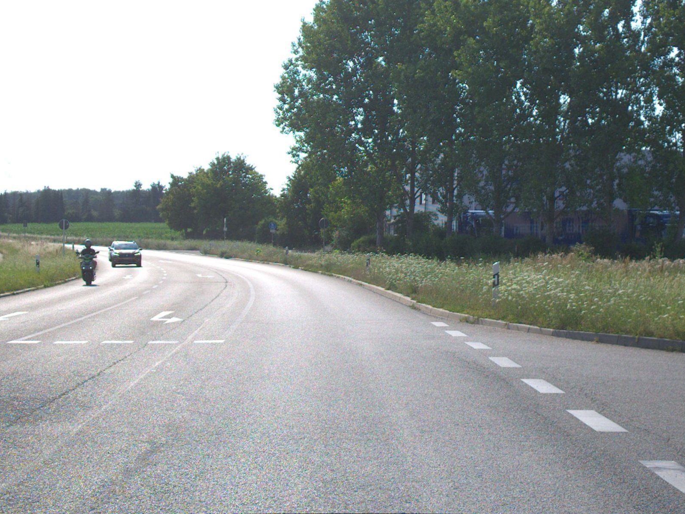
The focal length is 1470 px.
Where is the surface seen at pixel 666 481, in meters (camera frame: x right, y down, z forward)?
(2.09, 1.44, 9.48)

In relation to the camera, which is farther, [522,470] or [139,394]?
[139,394]

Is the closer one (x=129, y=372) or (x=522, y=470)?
(x=522, y=470)

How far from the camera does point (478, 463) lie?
1027 centimetres

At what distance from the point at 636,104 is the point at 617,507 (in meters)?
67.6

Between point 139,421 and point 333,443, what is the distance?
2150 millimetres

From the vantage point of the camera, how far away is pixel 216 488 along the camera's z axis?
30.2 feet

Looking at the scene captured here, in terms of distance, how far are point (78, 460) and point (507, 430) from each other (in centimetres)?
359

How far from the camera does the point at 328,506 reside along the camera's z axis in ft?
28.2

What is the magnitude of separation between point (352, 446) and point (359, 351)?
9.44 meters

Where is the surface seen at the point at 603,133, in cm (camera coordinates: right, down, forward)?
(1418, -666, 7995)

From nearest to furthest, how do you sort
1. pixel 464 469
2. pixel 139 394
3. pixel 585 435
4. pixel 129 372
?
1. pixel 464 469
2. pixel 585 435
3. pixel 139 394
4. pixel 129 372

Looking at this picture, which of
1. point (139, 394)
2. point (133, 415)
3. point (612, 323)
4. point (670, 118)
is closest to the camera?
point (133, 415)

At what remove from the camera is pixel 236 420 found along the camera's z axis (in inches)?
499

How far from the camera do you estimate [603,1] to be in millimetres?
76492

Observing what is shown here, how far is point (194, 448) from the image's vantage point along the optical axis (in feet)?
36.1

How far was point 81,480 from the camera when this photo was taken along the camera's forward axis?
9.49 metres

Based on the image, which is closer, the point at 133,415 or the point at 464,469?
the point at 464,469

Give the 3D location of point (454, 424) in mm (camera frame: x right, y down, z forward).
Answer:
(945, 1408, 12456)

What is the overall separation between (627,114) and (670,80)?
149 inches

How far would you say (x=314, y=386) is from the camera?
15.6 meters

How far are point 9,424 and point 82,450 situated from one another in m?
1.75

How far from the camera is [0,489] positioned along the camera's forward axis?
906 centimetres
